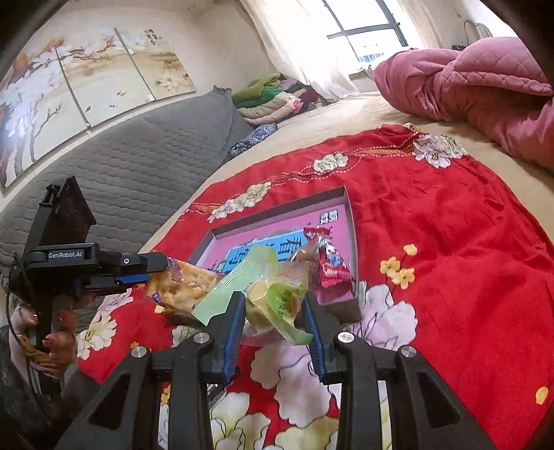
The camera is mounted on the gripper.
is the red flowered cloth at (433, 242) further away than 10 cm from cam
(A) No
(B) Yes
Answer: (B)
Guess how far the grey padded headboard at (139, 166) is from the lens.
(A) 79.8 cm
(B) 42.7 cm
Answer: (A)
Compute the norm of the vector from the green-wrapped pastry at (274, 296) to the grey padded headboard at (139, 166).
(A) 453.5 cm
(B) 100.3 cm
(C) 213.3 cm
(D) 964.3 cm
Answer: (B)
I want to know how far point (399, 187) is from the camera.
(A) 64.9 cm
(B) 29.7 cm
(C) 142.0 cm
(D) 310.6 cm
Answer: (B)
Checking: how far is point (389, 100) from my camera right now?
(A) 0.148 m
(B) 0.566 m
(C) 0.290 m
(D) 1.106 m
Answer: (B)
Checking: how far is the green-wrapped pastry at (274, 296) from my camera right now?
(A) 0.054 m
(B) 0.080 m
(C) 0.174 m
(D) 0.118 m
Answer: (D)
